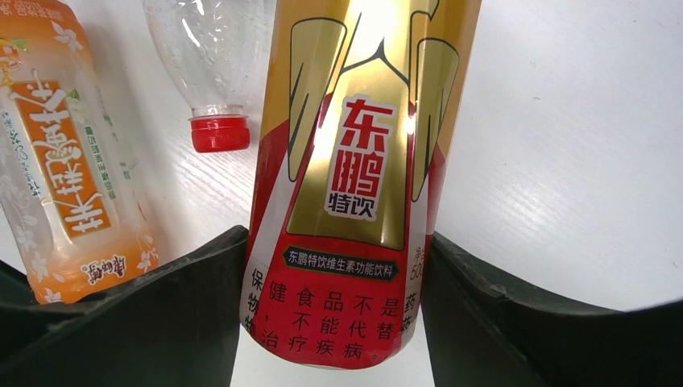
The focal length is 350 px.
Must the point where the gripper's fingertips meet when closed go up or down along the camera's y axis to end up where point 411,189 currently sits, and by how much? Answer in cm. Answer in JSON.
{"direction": "up", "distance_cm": 1.9}

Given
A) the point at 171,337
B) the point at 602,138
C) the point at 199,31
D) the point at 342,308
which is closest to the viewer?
the point at 171,337

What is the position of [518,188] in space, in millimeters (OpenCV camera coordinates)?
(123, -2, 237)

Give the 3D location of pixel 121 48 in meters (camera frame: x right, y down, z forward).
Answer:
(-0.143, -0.094, 0.226)

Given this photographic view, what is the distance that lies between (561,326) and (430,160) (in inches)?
2.39

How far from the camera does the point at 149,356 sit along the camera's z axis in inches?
2.75

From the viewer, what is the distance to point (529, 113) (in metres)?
0.230

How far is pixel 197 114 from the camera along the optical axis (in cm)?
19.9

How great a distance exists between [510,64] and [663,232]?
16.1 centimetres

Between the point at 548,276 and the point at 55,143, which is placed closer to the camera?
the point at 55,143

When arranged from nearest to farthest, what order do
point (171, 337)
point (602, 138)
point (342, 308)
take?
point (171, 337), point (342, 308), point (602, 138)

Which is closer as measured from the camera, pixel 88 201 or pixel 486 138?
pixel 88 201

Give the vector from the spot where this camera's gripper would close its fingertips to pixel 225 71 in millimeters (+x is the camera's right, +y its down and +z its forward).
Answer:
(-60, -85, 43)

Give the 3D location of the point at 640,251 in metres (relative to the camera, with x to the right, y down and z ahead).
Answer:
(0.213, 0.042, 0.243)

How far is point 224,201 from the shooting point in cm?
24.1

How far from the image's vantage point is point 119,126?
233mm

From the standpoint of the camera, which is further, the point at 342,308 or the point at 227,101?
the point at 227,101

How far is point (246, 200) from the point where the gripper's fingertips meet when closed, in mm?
110

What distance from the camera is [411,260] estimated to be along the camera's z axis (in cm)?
11.0

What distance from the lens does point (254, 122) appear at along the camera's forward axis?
9.12 inches

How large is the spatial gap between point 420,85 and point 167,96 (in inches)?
7.68

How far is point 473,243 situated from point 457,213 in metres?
0.025

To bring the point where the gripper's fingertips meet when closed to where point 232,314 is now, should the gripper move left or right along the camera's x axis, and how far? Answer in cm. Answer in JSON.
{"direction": "left", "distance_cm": 3.5}

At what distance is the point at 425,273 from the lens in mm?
131

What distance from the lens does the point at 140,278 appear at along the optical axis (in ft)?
0.294

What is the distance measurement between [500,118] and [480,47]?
4.8 centimetres

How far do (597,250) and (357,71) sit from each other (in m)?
0.244
